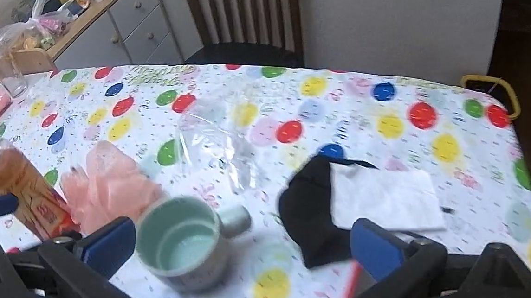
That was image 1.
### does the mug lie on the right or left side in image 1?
left

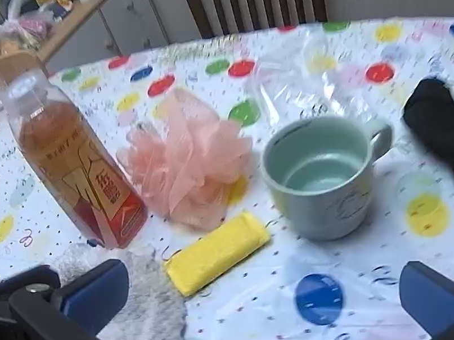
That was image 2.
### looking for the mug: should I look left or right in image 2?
right

